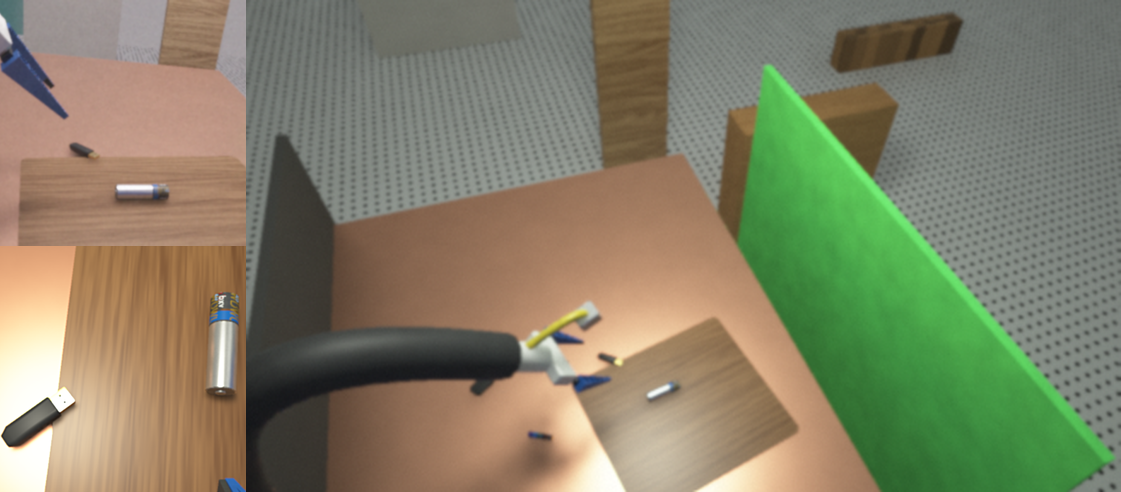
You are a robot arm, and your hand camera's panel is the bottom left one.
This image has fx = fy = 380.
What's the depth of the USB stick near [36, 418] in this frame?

0.229 metres

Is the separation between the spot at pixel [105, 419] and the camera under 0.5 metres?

yes

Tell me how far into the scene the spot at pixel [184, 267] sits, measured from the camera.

0.279 metres

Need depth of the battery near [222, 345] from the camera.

0.238 metres

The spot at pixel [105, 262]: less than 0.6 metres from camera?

yes

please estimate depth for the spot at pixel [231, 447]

0.234 metres

